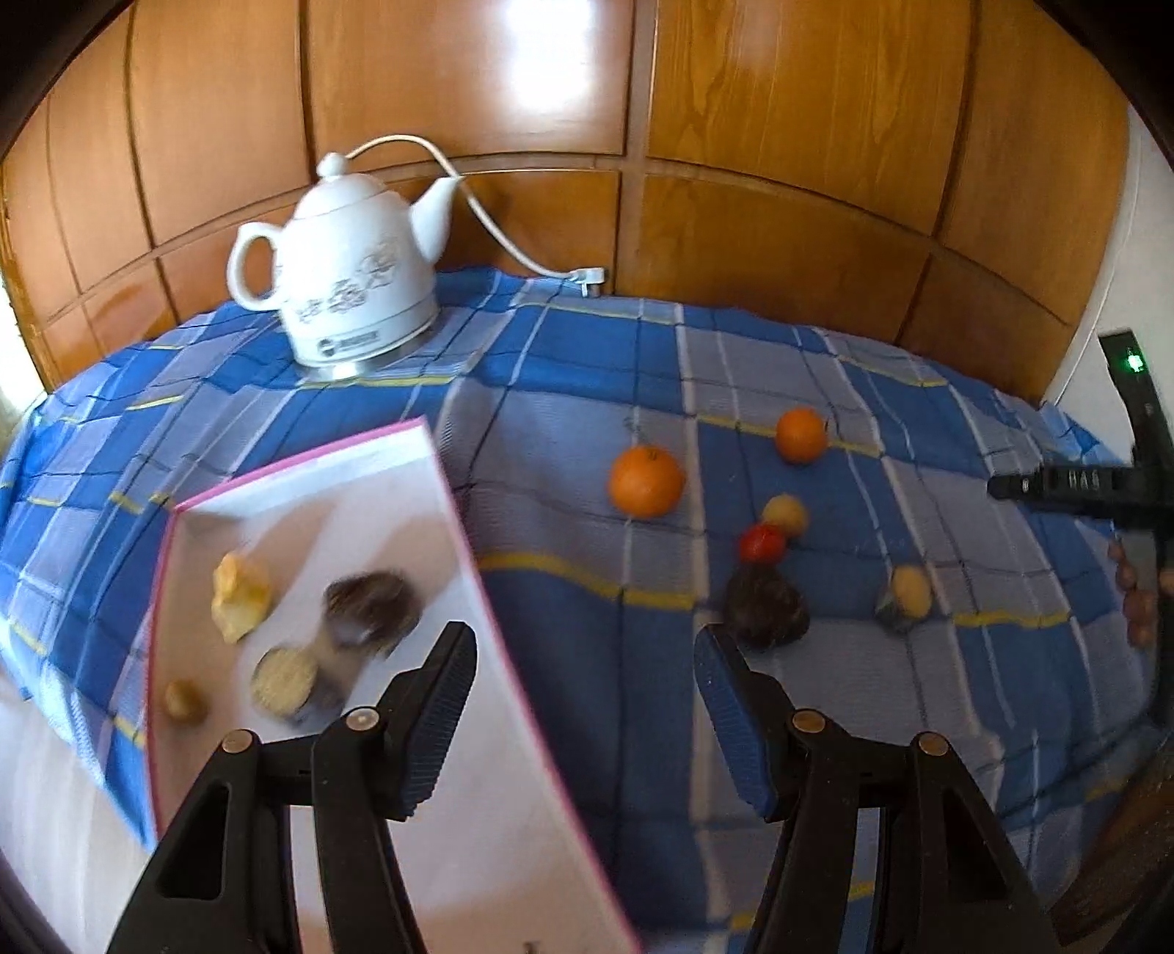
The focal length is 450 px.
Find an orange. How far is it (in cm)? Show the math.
Location: (646, 481)
Edge pixels: (610, 472), (681, 492)
Apparent size = sqrt((681 - 610)^2 + (492 - 472)^2) = 74 px
True size ≈ 4.1 cm
Depth = focal length * true size / apparent size = 450 * 4.1 / 74 = 24.9 cm
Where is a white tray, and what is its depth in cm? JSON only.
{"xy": [499, 866], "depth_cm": 13.2}
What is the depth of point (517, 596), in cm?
20.2
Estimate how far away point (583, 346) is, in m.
0.374
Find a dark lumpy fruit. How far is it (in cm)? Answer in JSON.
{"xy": [373, 610], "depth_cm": 17.1}
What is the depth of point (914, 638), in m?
0.205
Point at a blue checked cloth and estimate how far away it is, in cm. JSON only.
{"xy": [536, 382], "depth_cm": 33.0}
